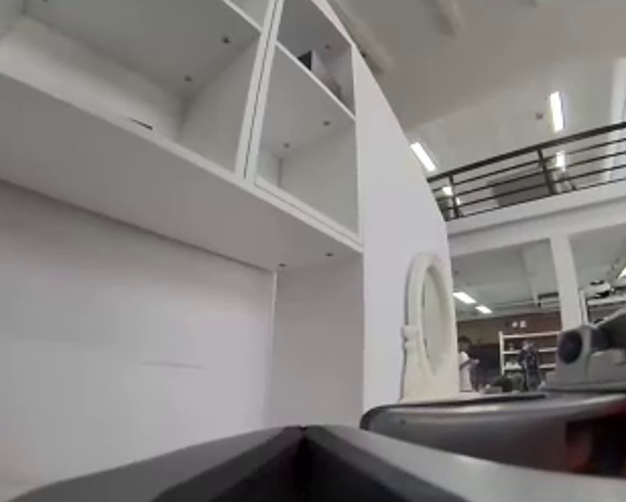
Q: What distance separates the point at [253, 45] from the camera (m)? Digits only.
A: 0.455
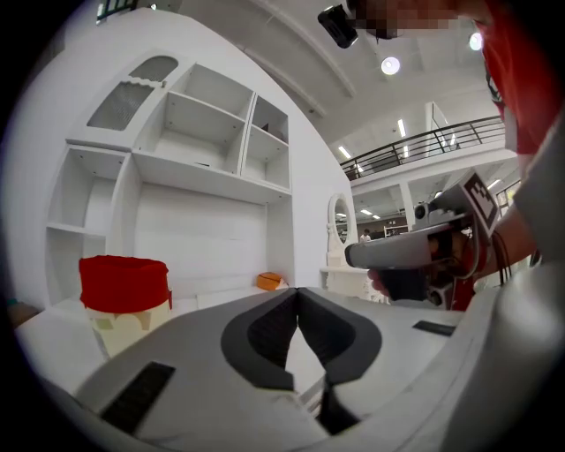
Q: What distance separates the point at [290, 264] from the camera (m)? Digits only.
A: 0.617
